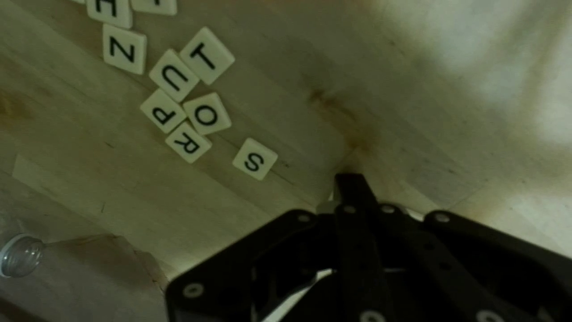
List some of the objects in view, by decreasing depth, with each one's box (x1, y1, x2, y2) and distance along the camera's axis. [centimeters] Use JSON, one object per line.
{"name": "clear glass jar", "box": [0, 212, 45, 277], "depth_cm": 21.5}
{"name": "white letter tile", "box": [165, 122, 212, 163], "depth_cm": 17.3}
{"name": "white letter tile", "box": [233, 138, 278, 180], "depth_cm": 17.2}
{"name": "white letter tile", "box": [140, 89, 186, 133], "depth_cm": 16.4}
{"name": "white letter tile", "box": [183, 93, 231, 135], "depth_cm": 16.1}
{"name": "white letter tile", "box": [149, 49, 200, 102], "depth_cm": 15.2}
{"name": "white letter tile", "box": [103, 24, 147, 75], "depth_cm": 14.9}
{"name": "white letter tile", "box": [180, 27, 235, 85], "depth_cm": 14.5}

